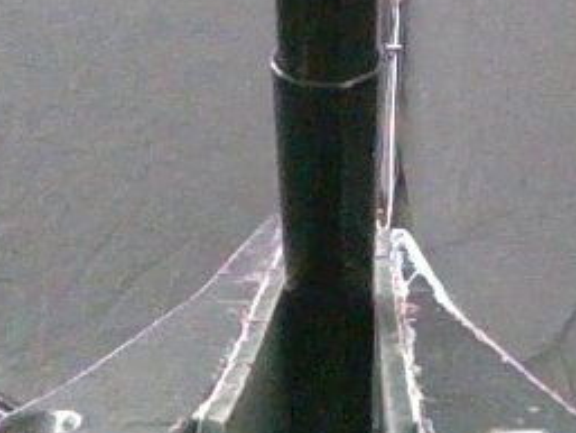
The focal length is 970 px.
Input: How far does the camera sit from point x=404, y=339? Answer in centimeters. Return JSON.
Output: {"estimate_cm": 9.7}
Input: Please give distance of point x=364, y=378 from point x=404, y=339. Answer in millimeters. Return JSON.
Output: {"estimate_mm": 18}
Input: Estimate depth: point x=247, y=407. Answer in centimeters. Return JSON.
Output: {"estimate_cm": 8.3}
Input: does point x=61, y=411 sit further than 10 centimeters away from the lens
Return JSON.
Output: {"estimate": false}
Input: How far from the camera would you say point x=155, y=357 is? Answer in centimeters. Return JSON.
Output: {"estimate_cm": 9.5}
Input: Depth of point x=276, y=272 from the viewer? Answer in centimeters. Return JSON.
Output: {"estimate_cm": 11.8}
